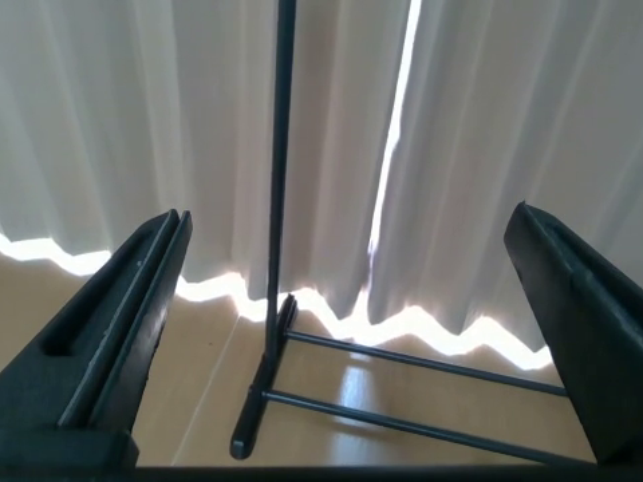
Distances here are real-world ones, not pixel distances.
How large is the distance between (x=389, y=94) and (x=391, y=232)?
28.2 cm

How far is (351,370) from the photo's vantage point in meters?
0.97

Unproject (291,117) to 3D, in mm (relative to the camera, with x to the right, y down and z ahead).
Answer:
(-57, -233, 820)

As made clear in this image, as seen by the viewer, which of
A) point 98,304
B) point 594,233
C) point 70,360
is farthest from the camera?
point 594,233

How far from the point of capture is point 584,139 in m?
0.73

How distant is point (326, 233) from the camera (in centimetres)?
97.6

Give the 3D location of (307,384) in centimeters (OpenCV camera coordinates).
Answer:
(-3.0, 30.9, 93.3)

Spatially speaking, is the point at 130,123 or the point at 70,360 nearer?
the point at 70,360

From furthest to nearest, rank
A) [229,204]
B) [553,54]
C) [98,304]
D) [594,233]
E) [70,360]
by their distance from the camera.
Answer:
[229,204] > [594,233] > [553,54] > [98,304] > [70,360]

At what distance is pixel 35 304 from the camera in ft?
3.54

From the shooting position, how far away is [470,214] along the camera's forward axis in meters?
0.86

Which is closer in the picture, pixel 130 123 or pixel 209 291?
pixel 130 123

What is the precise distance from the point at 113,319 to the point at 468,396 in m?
0.93

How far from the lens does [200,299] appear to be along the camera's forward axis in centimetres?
111.7

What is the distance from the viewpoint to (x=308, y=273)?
3.406 ft

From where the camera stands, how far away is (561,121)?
0.72 metres

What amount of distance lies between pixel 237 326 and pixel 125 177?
0.44 m

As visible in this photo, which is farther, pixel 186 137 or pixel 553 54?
pixel 186 137

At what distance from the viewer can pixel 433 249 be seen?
2.986 feet

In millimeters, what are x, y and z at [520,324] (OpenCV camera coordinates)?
(441, 186, 970)

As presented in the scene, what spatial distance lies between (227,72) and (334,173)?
0.28m

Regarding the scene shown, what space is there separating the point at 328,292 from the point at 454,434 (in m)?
0.42
